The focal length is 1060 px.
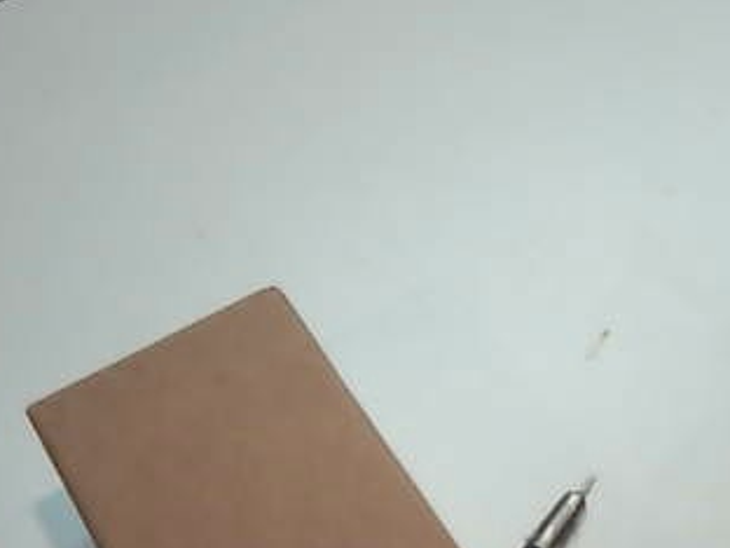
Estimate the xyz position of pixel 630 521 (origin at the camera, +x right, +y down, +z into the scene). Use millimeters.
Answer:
(76, 71, 296)

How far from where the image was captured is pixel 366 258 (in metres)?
0.36

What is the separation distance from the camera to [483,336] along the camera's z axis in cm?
33.8

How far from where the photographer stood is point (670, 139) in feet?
1.25

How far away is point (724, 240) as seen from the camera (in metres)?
0.35

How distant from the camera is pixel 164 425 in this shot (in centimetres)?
25.2

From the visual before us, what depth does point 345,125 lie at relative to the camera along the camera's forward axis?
1.296 feet

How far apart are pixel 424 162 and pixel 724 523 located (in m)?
0.16

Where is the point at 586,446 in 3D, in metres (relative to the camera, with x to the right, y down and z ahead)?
(0.066, 0.052, 0.312)

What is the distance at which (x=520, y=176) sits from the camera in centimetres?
37.5

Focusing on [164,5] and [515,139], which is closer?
[515,139]

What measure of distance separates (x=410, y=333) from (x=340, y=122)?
0.10 meters

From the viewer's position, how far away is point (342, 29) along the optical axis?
42.4 centimetres

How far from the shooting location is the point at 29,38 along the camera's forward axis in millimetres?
430

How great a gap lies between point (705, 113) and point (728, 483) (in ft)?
0.49

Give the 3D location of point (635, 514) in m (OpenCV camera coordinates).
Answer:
(0.078, 0.070, 0.298)

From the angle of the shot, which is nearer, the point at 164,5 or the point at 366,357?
the point at 366,357

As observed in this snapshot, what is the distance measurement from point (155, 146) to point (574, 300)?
6.25 inches

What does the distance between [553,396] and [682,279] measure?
0.209 ft

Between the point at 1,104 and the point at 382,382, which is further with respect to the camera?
the point at 1,104

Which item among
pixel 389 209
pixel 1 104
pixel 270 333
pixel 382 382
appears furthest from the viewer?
pixel 1 104

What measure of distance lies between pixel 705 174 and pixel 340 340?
0.471ft

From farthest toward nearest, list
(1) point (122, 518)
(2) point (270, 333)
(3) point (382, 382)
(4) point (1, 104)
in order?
1. (4) point (1, 104)
2. (3) point (382, 382)
3. (2) point (270, 333)
4. (1) point (122, 518)
